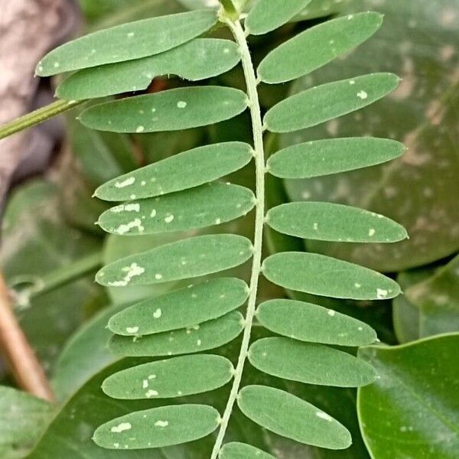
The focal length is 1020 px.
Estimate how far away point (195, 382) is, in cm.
13.7
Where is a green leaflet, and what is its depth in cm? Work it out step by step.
Location: (126, 41)
Endpoints: (37, 66), (215, 18)
Apparent size = √((215 - 37)² + (66 - 18)²) = 184 px
Physical size ≈ 2.4 cm
Depth = focal length · physical size / apparent size = 1020 · 2.4 / 184 = 13.3 cm
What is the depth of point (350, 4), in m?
0.16
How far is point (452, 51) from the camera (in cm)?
16.3
